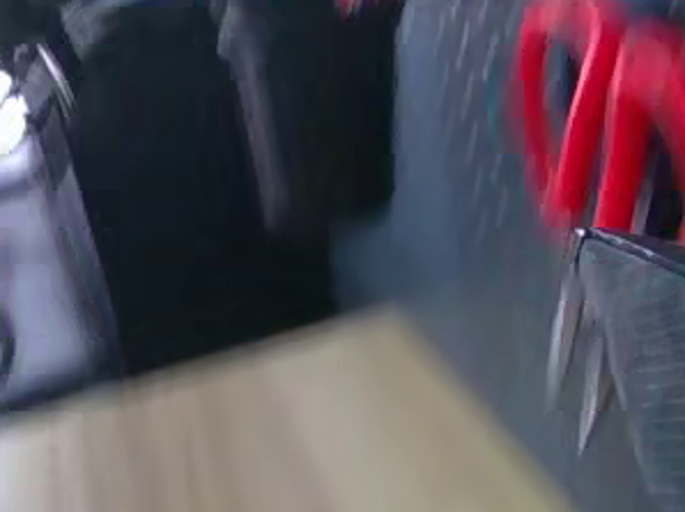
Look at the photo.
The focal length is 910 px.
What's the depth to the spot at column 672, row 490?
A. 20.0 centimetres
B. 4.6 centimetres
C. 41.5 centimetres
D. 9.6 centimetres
D
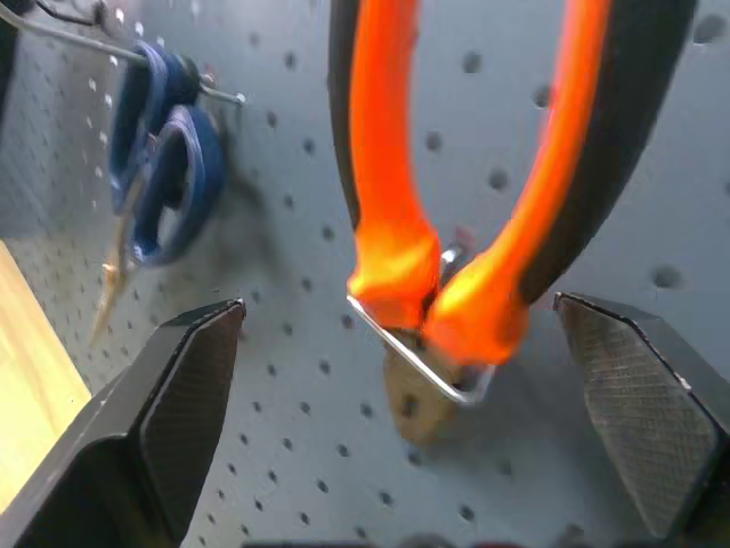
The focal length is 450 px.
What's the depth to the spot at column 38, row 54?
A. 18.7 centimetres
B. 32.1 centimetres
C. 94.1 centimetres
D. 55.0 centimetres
B
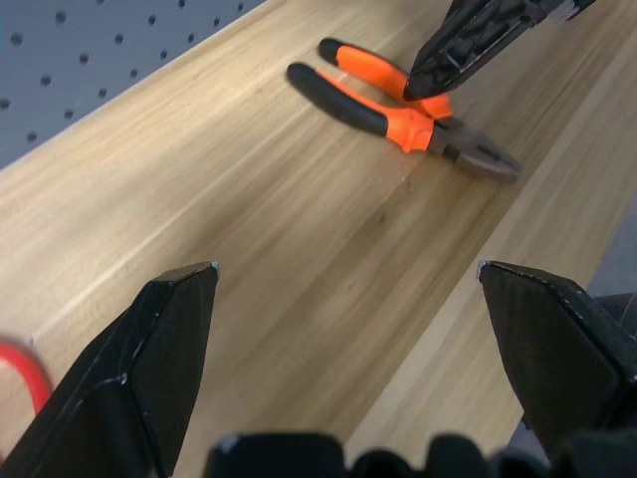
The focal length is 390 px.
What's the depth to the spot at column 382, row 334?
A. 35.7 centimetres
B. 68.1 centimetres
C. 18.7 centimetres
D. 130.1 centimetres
C
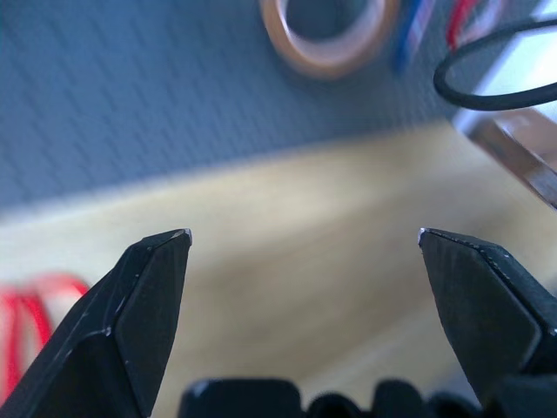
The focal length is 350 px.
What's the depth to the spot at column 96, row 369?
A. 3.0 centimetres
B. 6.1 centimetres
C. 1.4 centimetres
B
